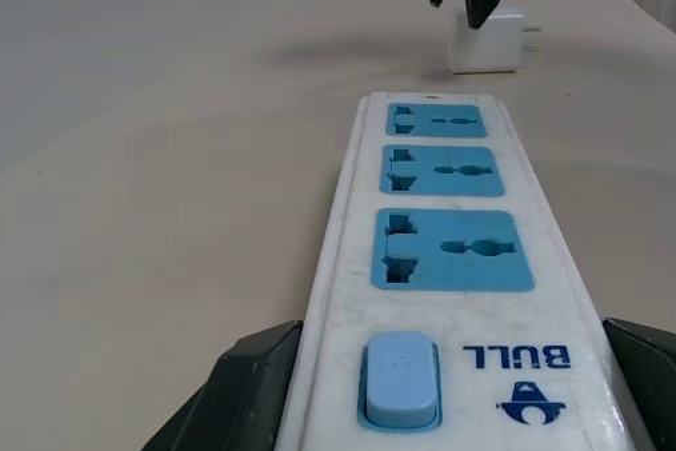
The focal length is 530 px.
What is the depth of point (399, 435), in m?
0.076
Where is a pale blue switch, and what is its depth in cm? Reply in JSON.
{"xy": [402, 386], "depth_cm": 7.9}
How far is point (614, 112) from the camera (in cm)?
26.7
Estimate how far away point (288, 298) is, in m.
0.158
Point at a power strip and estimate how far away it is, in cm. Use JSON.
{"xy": [458, 448], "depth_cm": 7.4}
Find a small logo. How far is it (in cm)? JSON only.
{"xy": [528, 395], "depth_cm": 8.2}
